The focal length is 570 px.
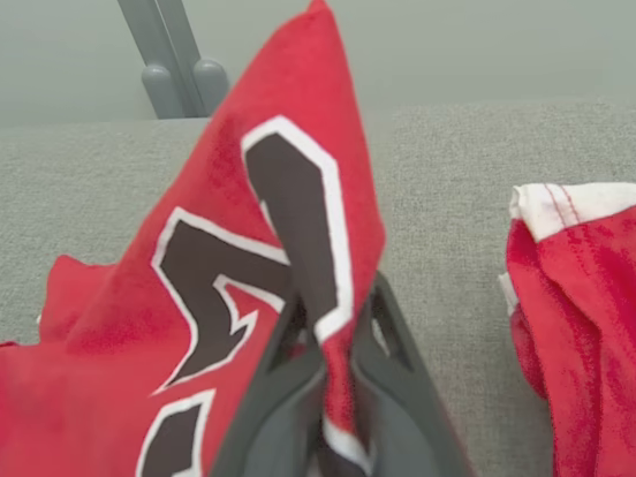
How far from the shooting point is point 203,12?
2.133 feet

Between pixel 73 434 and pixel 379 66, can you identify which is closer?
pixel 73 434

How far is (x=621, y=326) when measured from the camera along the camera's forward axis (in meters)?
0.166

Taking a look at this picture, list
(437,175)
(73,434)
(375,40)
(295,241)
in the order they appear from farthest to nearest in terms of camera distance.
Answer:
(375,40) → (437,175) → (73,434) → (295,241)

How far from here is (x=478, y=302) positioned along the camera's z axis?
0.241 metres

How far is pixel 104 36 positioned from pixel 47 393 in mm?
622

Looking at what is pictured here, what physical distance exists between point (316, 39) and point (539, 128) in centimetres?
26.8

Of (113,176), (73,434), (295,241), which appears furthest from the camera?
(113,176)

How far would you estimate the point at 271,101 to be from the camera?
98mm

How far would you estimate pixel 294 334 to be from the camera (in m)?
0.090

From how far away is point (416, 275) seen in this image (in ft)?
0.837

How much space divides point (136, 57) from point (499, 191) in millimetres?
563

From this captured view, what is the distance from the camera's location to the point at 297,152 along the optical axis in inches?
3.75

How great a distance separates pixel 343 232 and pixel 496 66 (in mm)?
639

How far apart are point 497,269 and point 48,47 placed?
0.665 metres

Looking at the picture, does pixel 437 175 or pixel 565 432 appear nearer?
pixel 565 432

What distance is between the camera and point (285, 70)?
10.0cm

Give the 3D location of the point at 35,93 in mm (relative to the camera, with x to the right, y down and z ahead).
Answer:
(-380, -194, 757)

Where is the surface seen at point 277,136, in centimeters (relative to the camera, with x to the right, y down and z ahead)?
(-0.7, -1.7, 9.7)

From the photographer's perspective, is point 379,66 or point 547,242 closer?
point 547,242

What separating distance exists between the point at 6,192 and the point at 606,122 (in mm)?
366

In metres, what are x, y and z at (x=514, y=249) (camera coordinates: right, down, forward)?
(0.070, 0.004, 0.202)

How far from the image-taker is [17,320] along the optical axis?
10.57 inches
